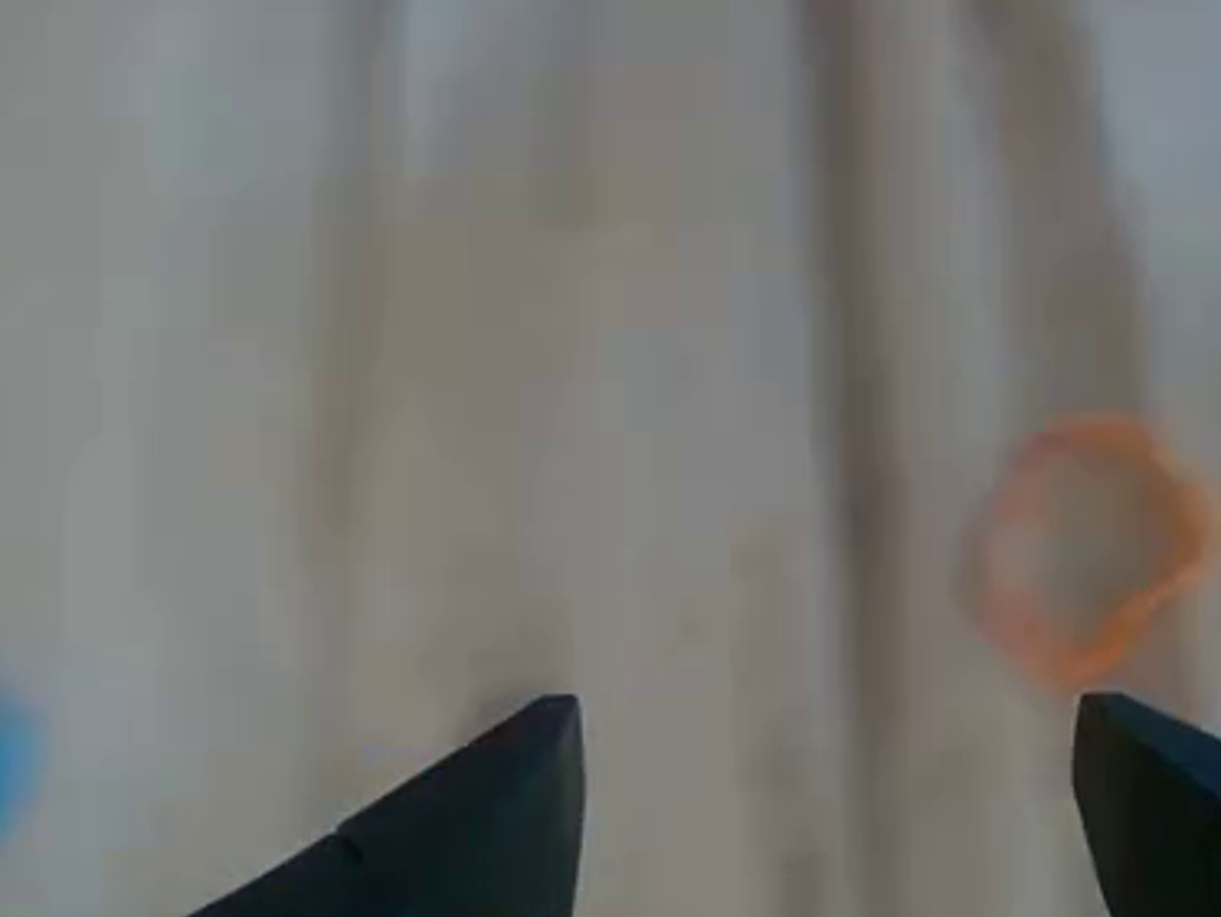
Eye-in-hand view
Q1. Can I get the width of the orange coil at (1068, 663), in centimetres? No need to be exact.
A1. approximately 5 cm

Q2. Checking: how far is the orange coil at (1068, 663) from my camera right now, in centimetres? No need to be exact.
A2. approximately 23 cm

